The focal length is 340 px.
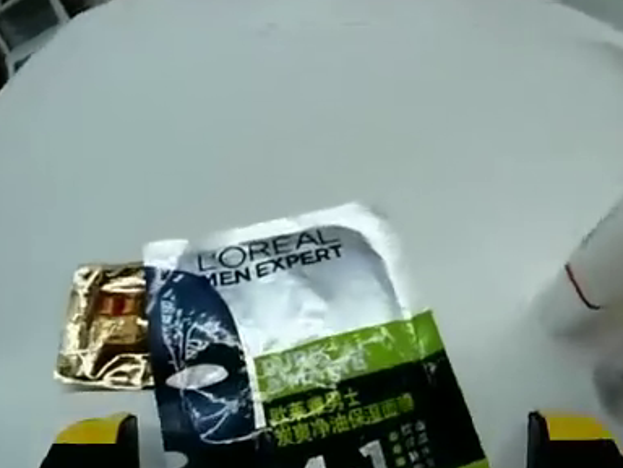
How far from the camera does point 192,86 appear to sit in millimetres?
250

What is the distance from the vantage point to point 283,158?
0.19m

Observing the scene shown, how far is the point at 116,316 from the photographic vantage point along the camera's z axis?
0.14 meters

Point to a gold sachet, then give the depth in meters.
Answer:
(104, 327), 0.133 meters

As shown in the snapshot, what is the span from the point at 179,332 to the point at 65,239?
0.10 m

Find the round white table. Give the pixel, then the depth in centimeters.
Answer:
(307, 99), 22.8 centimeters

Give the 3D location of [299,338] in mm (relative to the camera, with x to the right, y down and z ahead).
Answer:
(-5, 40, 129)

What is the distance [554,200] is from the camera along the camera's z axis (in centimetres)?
17.4

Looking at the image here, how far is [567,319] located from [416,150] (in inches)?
4.98

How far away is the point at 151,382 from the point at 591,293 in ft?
0.58

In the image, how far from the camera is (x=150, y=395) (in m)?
0.12

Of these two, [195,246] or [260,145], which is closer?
[195,246]

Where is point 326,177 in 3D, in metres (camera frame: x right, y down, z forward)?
(0.008, -0.030, 0.182)

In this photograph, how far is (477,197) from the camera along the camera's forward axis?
0.17 meters

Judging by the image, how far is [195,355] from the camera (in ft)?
0.41

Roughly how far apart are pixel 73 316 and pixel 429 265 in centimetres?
17.4

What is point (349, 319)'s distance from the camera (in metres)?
0.13

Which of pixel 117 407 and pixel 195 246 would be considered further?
pixel 195 246

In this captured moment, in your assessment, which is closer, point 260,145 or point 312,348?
point 312,348
